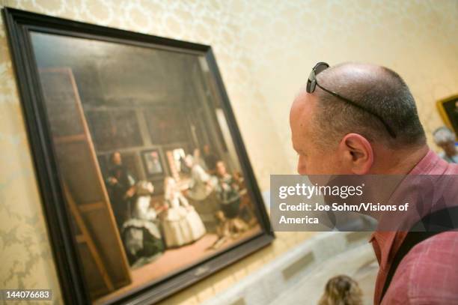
What's the physical length of the sunglasses on head at 316,84? Reply in plain English.
=> I'd guess 14.0 cm.
From the camera, how far is the sunglasses on head at 316,84? Reply in plain English.
=> Estimated at 47.9 cm.
